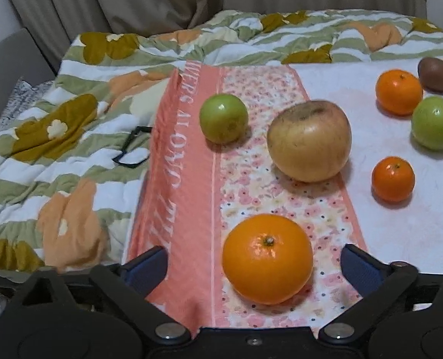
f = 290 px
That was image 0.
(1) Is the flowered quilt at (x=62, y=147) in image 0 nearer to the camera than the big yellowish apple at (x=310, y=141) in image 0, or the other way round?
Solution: The big yellowish apple.
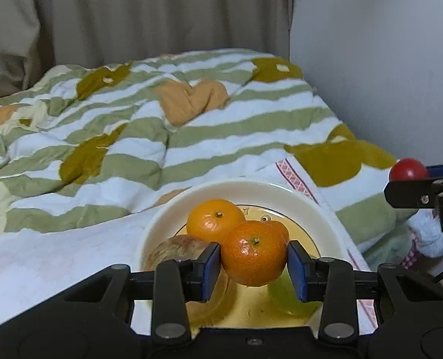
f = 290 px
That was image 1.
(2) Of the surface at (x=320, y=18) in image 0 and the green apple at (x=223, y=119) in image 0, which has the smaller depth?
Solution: The green apple at (x=223, y=119) in image 0.
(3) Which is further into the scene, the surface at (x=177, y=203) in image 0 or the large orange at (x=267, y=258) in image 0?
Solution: The surface at (x=177, y=203) in image 0.
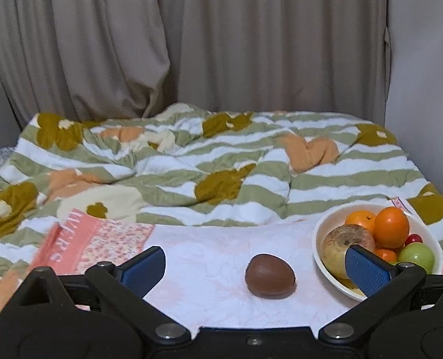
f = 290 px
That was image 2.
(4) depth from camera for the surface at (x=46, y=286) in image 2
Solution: Roughly 3.2 in.
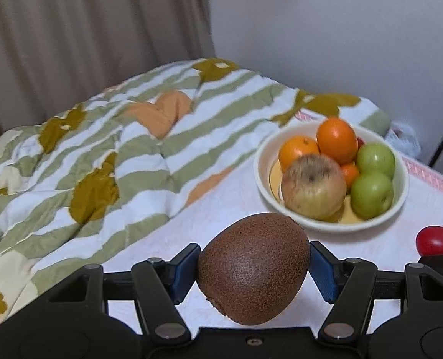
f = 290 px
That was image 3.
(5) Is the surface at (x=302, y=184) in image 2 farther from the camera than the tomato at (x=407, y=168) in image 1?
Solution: Yes.
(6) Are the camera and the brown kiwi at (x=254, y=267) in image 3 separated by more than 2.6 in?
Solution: Yes.
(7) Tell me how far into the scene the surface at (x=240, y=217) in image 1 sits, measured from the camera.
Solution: Roughly 10.7 in.
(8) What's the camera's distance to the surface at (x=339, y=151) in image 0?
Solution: Roughly 8.2 in.
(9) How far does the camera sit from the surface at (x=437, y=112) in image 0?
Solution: Roughly 8.1 in.
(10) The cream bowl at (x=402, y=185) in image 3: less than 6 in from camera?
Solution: No.
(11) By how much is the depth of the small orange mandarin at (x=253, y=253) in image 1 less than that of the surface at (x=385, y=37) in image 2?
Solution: 37.9 in.
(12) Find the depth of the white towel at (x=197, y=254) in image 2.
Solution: Roughly 16.6 in.
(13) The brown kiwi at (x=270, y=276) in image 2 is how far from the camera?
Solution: Roughly 13.3 in.
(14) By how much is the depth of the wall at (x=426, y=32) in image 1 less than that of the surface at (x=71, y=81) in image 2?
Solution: 30.6 in.
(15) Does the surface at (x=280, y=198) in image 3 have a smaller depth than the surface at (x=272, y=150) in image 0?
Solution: No.
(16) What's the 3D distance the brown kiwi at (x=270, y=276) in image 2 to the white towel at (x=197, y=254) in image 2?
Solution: Roughly 5.1 in.
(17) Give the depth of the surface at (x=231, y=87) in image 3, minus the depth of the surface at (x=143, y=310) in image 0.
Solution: 34.9 in.
